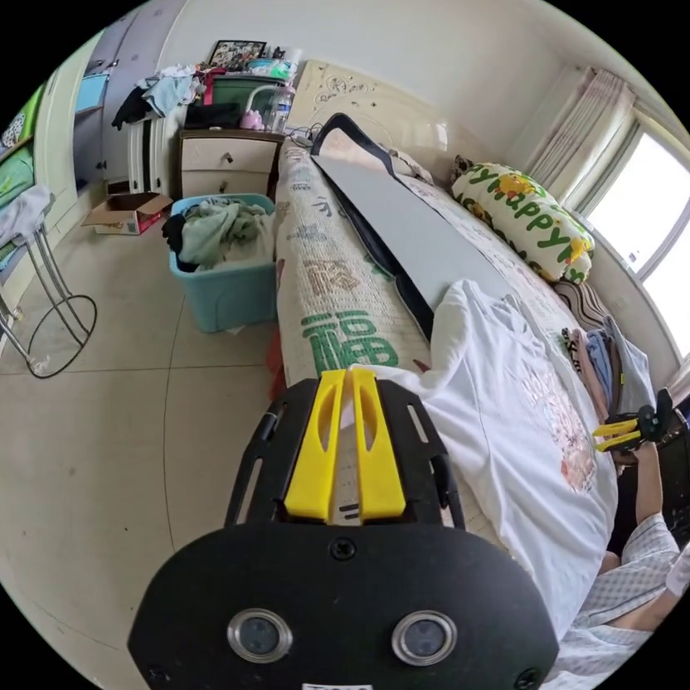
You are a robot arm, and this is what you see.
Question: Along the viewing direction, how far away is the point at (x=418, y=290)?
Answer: about 321 millimeters

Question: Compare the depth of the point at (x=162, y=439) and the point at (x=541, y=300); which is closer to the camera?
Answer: the point at (x=162, y=439)

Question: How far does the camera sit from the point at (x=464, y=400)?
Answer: about 223 millimeters

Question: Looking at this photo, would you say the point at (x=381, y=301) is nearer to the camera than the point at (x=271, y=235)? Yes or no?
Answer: yes

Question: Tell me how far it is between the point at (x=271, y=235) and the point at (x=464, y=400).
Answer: about 650 millimeters

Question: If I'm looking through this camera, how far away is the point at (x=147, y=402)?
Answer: about 504 millimeters

